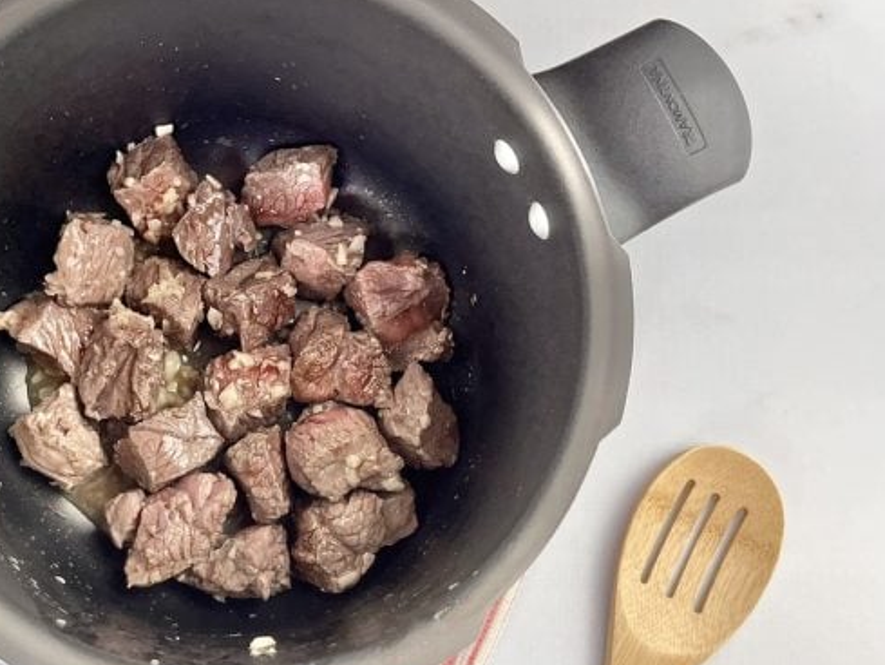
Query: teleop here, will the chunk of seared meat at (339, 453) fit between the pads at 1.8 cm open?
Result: No.
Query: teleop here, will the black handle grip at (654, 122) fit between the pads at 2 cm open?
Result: No.
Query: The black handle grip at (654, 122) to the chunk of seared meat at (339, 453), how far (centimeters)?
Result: About 14.6 cm.
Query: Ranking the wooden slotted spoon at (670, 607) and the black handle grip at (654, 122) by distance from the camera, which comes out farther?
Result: The wooden slotted spoon.
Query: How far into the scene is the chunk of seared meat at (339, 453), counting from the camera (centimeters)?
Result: About 54.7 cm.
